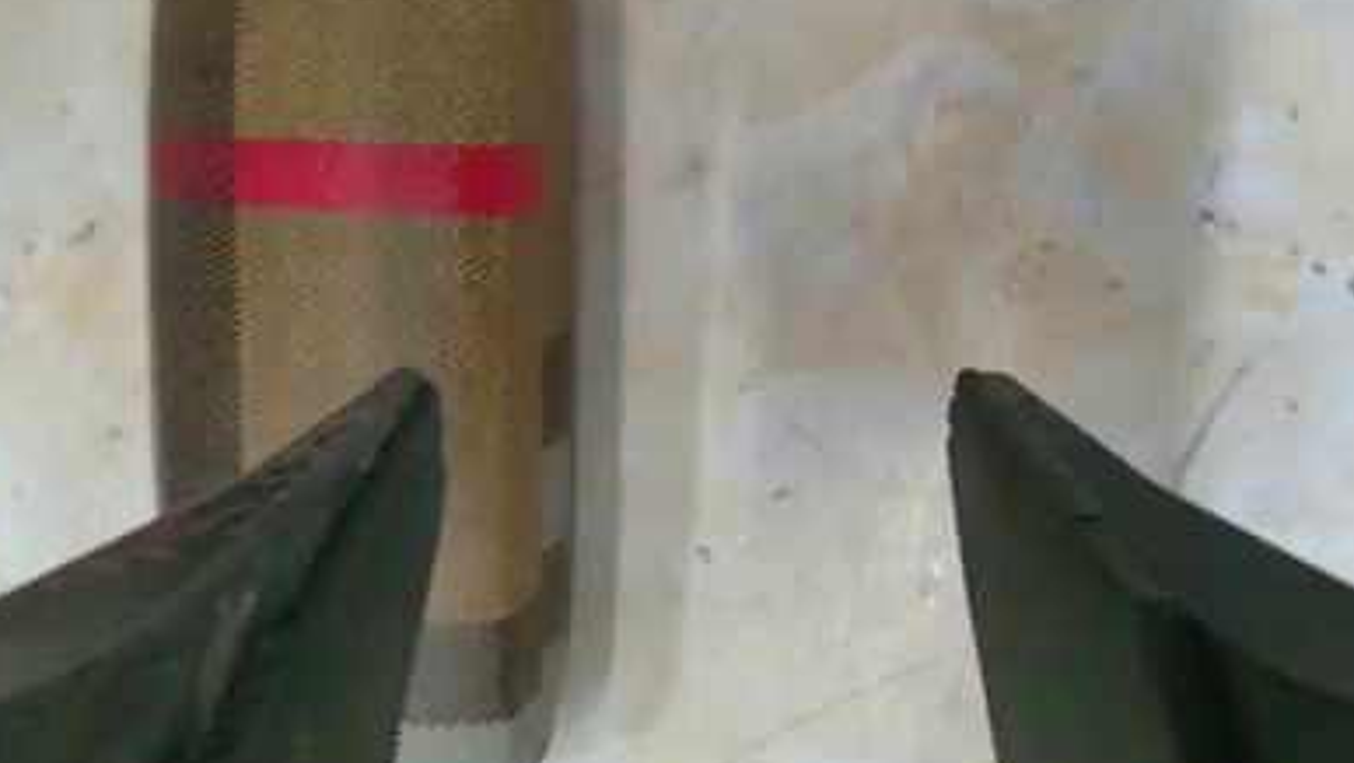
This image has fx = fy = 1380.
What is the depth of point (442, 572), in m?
0.195
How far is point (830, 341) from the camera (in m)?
0.207
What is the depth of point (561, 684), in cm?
22.5
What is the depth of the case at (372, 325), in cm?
19.9
